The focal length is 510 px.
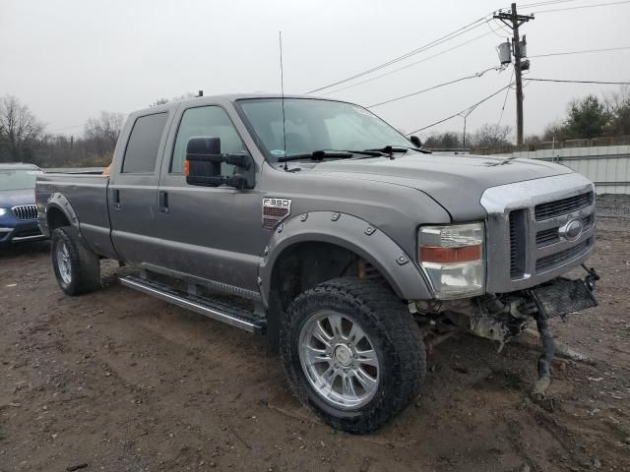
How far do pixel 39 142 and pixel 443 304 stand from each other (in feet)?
199

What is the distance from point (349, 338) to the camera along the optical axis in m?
2.92

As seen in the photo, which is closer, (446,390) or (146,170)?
(446,390)

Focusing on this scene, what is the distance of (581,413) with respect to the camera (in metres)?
3.03

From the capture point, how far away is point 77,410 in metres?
3.36

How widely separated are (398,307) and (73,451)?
2030 millimetres

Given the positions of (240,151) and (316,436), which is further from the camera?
(240,151)

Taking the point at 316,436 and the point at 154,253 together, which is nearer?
the point at 316,436

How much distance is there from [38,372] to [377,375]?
9.29 feet

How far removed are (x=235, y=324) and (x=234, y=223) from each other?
708 millimetres

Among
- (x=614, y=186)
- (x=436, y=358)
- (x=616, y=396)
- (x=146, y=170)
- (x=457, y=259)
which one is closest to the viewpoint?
(x=457, y=259)

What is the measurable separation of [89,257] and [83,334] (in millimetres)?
1326

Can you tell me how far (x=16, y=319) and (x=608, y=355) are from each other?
18.5ft

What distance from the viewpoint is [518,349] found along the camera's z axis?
3949mm

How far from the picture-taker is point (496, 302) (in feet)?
9.38

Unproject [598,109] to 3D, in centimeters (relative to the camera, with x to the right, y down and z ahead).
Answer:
(1617, -720, 2881)

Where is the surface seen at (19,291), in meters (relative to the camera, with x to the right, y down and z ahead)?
(-3.85, 0.72, 6.59)

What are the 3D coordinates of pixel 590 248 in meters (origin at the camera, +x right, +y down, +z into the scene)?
(1.84, 0.08, 3.38)

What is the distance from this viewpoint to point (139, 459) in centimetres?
280

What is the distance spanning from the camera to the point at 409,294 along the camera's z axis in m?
2.59

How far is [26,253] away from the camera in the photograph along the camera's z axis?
31.2 ft

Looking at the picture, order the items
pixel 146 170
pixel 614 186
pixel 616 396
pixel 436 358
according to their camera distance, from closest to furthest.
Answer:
pixel 616 396, pixel 436 358, pixel 146 170, pixel 614 186

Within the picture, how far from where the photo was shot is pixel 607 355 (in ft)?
12.4
